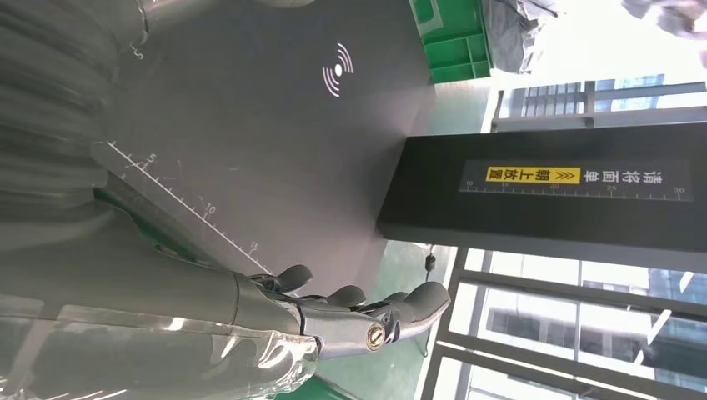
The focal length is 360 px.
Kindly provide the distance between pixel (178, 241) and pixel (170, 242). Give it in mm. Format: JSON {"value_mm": 4}
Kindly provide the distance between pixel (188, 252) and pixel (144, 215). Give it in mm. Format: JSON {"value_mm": 31}
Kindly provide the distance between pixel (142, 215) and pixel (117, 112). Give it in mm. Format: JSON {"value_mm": 48}
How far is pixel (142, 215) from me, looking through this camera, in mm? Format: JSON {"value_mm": 173}
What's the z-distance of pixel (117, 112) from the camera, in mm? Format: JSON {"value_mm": 159}
